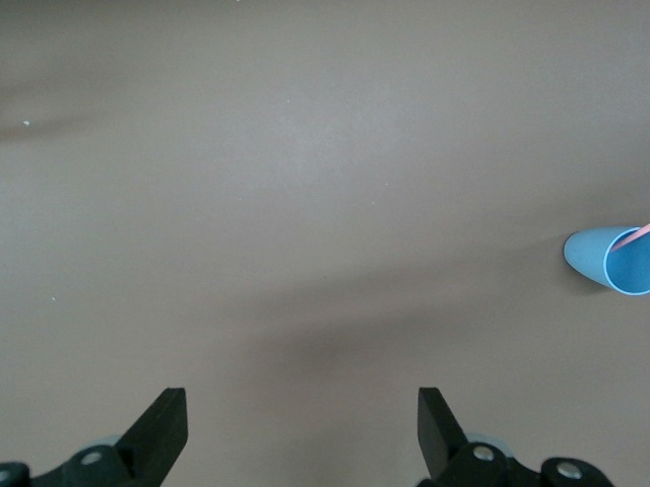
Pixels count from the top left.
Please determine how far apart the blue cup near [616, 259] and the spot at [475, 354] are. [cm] 22.4
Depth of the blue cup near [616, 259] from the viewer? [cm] 51.5
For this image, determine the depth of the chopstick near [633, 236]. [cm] 45.7
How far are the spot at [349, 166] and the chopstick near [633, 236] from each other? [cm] 35.0
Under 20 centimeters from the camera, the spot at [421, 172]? no
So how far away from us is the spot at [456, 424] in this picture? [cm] 12.2
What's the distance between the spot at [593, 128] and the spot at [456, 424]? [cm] 54.7
